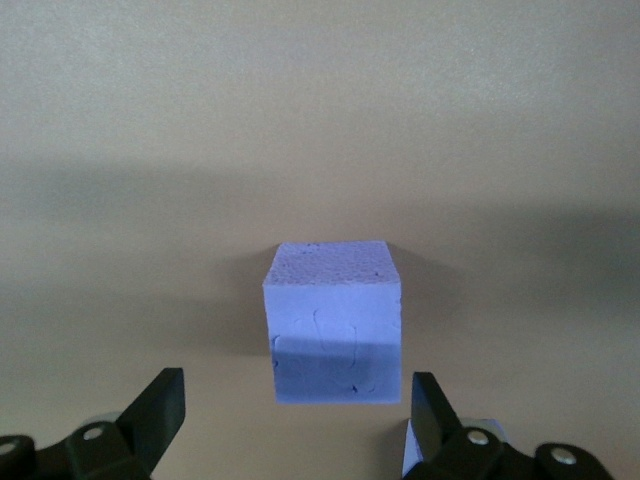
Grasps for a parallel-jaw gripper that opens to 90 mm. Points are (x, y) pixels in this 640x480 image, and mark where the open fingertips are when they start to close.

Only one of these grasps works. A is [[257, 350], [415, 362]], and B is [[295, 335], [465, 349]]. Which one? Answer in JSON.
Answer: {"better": "A", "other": "finger_hits_object"}

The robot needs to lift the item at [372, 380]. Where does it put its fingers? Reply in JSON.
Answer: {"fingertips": [[257, 315], [414, 314]]}

